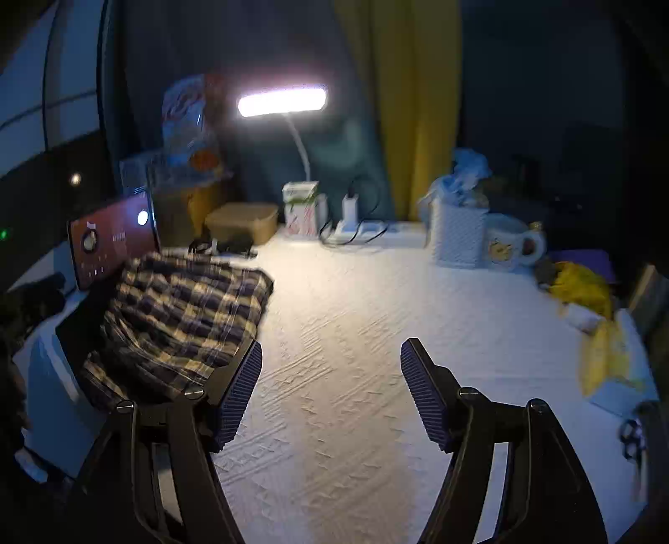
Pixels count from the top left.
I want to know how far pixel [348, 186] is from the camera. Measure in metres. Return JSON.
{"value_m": 0.52}
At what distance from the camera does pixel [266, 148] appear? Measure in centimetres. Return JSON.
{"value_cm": 51}
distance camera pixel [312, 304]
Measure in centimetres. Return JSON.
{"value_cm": 37}
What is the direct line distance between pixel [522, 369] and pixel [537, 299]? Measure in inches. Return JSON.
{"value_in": 7}
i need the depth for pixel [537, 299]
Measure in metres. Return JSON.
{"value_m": 0.33}
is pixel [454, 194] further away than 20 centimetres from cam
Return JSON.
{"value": true}
